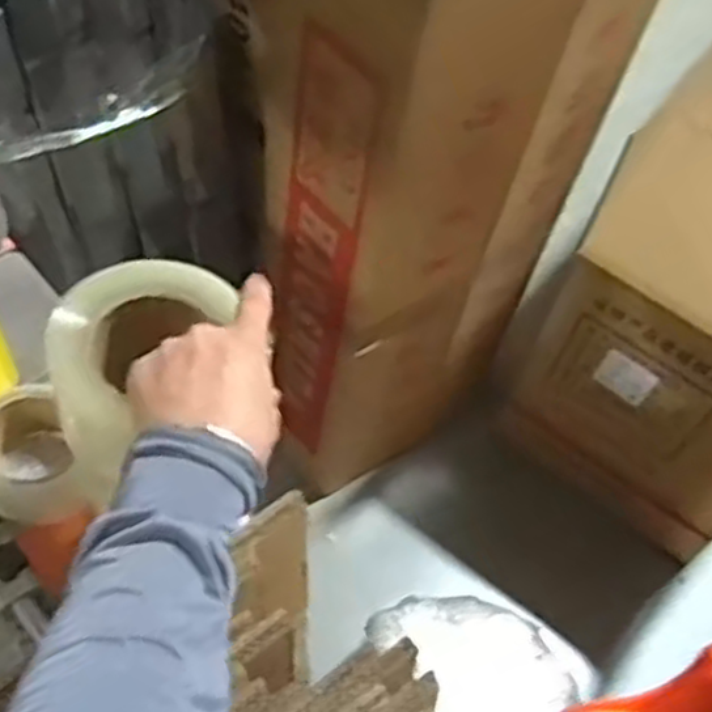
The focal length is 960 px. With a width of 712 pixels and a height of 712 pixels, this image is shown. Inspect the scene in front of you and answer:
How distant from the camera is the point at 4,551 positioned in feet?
2.15

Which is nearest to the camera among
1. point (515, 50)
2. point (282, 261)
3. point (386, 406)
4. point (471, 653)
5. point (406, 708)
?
point (406, 708)

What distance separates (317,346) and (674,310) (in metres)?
0.49

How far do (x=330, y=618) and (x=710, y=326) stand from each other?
0.71 metres

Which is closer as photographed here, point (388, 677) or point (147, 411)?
point (147, 411)

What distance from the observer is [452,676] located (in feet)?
3.77

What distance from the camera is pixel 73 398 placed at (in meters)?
0.55

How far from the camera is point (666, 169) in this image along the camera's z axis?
1358 mm

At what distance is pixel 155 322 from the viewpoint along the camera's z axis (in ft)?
1.92

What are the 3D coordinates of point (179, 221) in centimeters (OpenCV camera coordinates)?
(-21.7, -16.1, 118.9)

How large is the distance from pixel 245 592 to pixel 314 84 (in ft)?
2.04

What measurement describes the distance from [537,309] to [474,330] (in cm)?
13.9

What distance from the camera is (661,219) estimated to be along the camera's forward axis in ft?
4.48

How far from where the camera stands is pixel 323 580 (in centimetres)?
156.5

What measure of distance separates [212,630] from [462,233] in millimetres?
848

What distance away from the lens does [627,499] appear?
1.70 metres

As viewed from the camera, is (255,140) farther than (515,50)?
Yes

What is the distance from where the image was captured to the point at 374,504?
5.435ft

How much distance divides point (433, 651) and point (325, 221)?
544 millimetres

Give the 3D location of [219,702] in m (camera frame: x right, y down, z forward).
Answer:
(-0.063, 0.160, 0.425)

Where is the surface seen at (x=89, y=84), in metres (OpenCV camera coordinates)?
(-0.255, -0.255, 0.935)

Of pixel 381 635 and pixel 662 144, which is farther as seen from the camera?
pixel 662 144

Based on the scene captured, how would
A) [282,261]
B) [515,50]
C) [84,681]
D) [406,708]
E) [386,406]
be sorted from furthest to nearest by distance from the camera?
[386,406], [282,261], [515,50], [406,708], [84,681]
